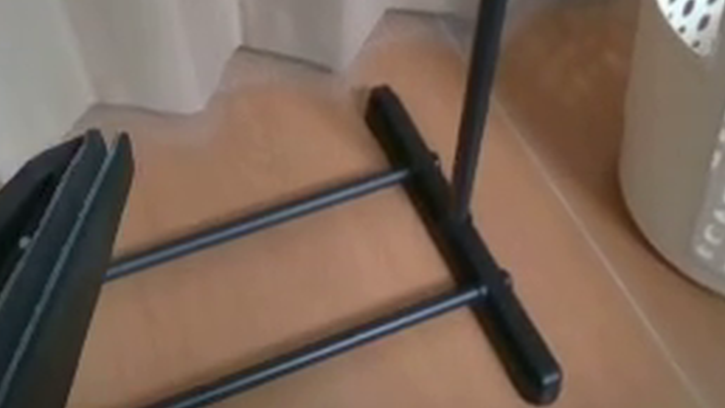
What depth would a depth sensor at the camera report for the surface at <136, 46>? In centimetres, please. Digits only. 93.5
What distance separates the surface at <540, 77> from the camera? In centimetres, please. Digits only. 114.6
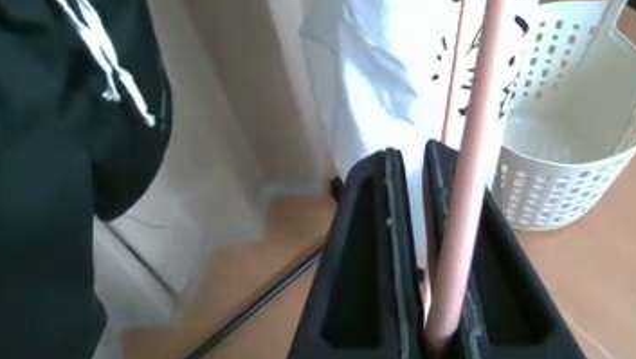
What depth would a depth sensor at the camera report for the surface at <568, 303>? In centimetres, please. Digits only. 117.4
What distance separates the surface at <278, 300> from the camera? In centimetres, please. Digits only. 127.2
